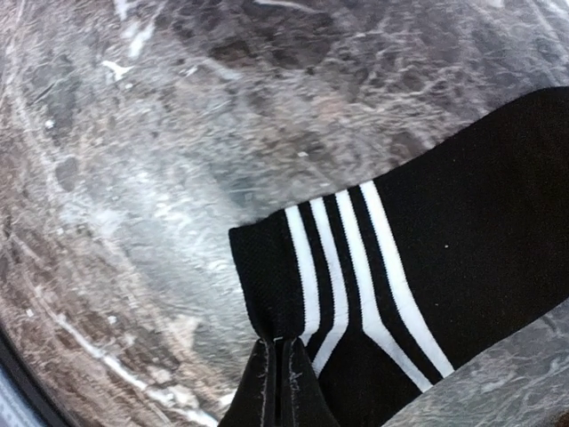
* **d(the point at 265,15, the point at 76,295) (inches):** 6
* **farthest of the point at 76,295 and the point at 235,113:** point at 76,295
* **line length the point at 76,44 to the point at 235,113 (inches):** 4
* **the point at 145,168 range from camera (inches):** 4
